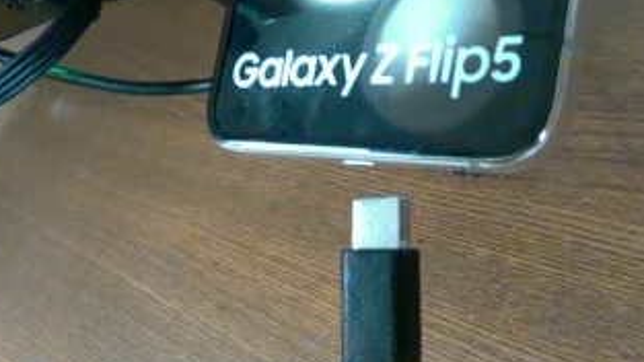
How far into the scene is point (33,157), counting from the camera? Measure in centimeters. 58.9 cm
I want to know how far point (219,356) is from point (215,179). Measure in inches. 4.5 in
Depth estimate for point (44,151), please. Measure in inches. 22.9 in
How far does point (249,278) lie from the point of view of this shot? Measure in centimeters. 32.1 cm
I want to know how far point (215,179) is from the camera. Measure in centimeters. 38.7 cm
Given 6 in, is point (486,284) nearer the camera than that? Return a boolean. false
